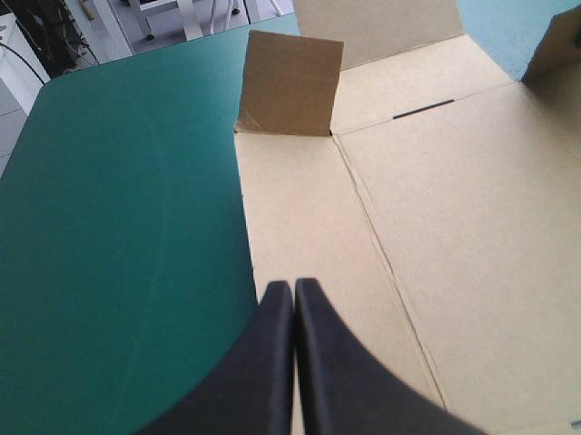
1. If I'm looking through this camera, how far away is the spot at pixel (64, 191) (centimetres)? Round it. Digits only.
48
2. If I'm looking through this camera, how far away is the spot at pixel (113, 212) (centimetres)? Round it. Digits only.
44
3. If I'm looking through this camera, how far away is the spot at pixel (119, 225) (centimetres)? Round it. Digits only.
43
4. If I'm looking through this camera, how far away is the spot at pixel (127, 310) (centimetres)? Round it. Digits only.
36
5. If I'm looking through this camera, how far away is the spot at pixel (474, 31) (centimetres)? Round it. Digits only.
55
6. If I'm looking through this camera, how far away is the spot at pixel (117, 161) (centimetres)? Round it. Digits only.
50
